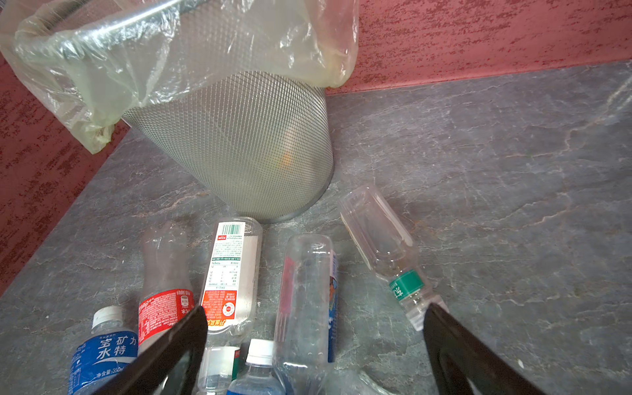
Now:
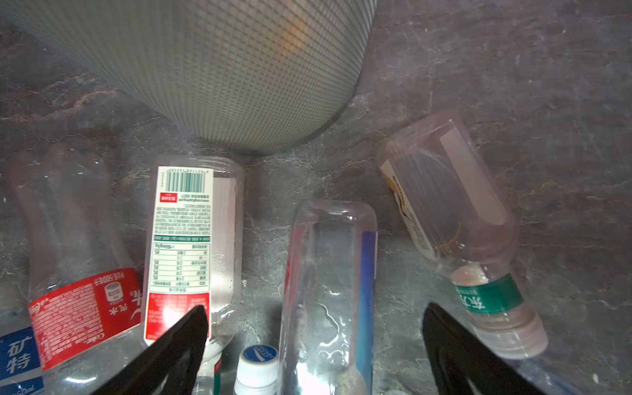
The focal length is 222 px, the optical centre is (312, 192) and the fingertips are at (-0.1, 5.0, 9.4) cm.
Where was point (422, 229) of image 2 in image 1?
[363, 251]
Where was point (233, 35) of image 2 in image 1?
[258, 160]
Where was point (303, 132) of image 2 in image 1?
[298, 205]
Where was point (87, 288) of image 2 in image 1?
[173, 294]
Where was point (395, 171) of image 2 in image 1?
[345, 219]
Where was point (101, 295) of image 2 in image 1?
[178, 300]
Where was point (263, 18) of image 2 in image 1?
[271, 153]
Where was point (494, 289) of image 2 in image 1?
[405, 279]
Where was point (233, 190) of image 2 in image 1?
[256, 242]
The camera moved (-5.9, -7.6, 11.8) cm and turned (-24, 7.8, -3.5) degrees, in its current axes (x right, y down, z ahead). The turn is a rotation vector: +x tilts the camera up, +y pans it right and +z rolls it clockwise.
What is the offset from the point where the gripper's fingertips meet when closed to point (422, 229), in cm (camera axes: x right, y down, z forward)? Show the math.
Same point in image 1: (363, 251)
Lens distortion: small
With the camera's turn undone = (363, 251) rotated by (24, -7.8, 3.5) degrees = (330, 158)
Disparity in x = 330 - 422 = -92 px
Pixels from centre = 330 - 312 = 18 px
Depth = (focal length * move right - pixels from centre * move ahead) / disparity = (222 * (-5.9) - 18 * 11.8) / (-92) = (-1309.8 - 212.4) / (-92) = -1522.2 / (-92) = 16.5 cm
Right of the camera ≈ 8.2 cm
Down from the camera ≈ 2.6 cm
Offset = (right, down, depth) - fingertips = (8.2, 2.6, 16.5) - (-0.1, 5.0, 9.4) = (8.3, -2.4, 7.1) cm
Between the fingers? no
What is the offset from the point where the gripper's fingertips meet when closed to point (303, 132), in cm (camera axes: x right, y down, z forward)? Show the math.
Same point in image 1: (298, 205)
Lens distortion: small
With the camera's turn undone = (298, 205) rotated by (24, -7.8, 3.5) degrees = (267, 106)
Disparity in x = 267 - 303 = -36 px
Pixels from centre = 267 - 312 = -45 px
Depth = (focal length * move right - pixels from centre * move ahead) / disparity = (222 * (-5.9) - (-45) * 11.8) / (-36) = (-1309.8 - (-531)) / (-36) = -778.8 / (-36) = 21.6 cm
Right of the camera ≈ -0.9 cm
Down from the camera ≈ -5.4 cm
Offset = (right, down, depth) - fingertips = (-0.9, -5.4, 21.6) - (-0.1, 5.0, 9.4) = (-0.8, -10.4, 12.2) cm
Between the fingers? no
